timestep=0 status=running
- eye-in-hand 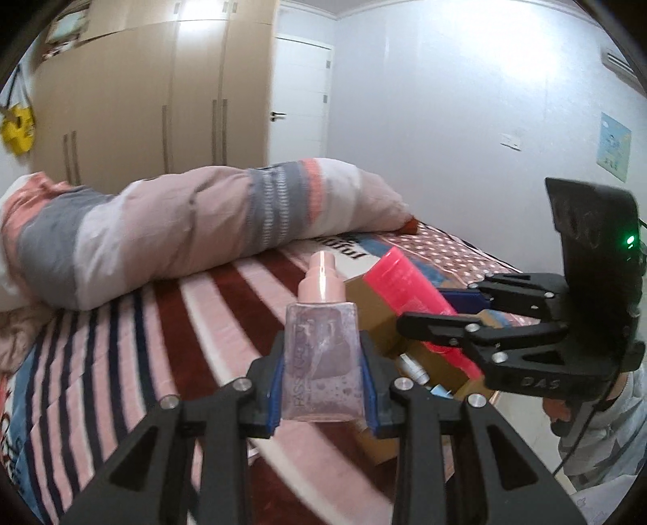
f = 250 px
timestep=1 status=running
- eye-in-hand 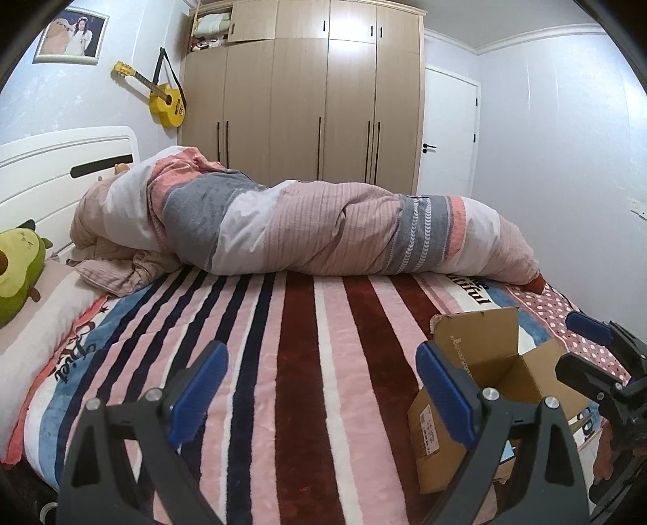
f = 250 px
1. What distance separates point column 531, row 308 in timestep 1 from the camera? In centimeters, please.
52.1 centimetres
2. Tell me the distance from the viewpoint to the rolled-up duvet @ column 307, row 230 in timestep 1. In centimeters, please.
57.8 centimetres
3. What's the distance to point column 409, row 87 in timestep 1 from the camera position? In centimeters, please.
160.1 centimetres
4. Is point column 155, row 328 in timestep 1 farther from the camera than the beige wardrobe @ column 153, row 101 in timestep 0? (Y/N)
N
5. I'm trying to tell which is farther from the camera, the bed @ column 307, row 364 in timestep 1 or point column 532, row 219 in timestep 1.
point column 532, row 219 in timestep 1
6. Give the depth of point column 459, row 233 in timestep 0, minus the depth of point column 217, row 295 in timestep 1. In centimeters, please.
127.3 centimetres
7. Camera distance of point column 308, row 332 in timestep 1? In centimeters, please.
48.0 centimetres
